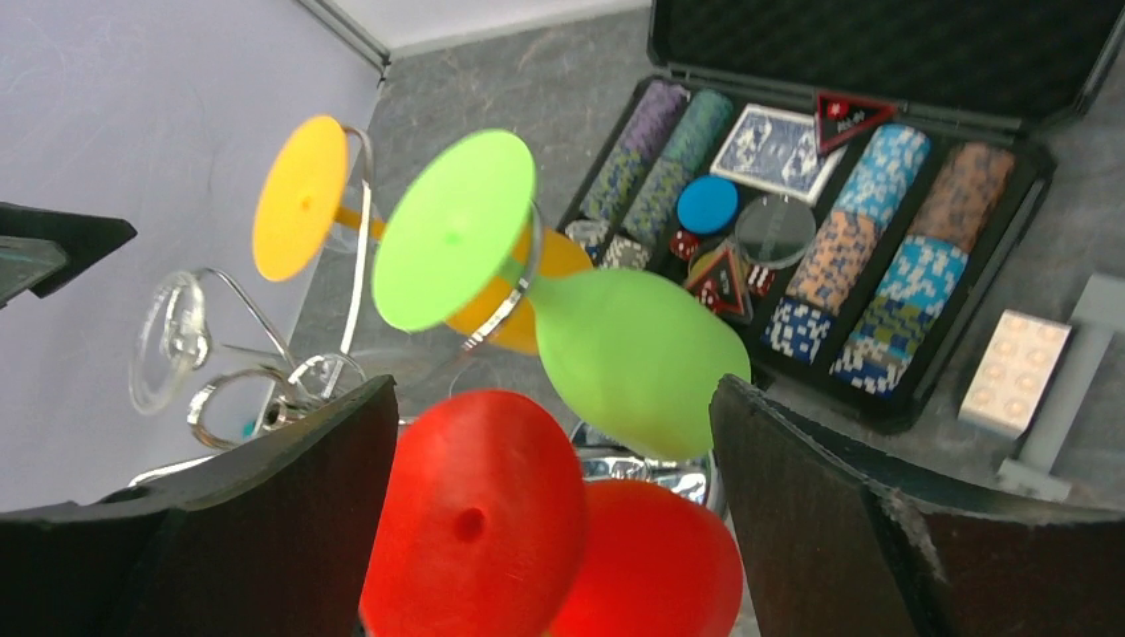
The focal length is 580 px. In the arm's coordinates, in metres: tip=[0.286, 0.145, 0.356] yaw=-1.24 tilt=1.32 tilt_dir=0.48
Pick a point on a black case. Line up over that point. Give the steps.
Black case: pixel (990, 67)
Where the gripper would land: (781, 487)
Error right in the image ≈ 0.175 m
Error up in the image ≈ 0.256 m
Image right, in the arm's axes = (cos(yaw), sin(yaw)) = (cos(-1.24), sin(-1.24)) = (0.325, -0.946)
Image up, in the arm's axes = (-sin(yaw), cos(yaw)) = (0.946, 0.325)
Move = error right * image right + error up * image up = 0.175 * (0.325, -0.946) + 0.256 * (0.946, 0.325) = (0.299, -0.082) m
Goal = tip + move = (0.286, 0.145) + (0.299, -0.082) = (0.585, 0.063) m
Distance to move = sqrt(0.299^2 + (-0.082)^2) = 0.310 m
Lined up already (within 0.02 m)? 0.310 >= 0.02, so no
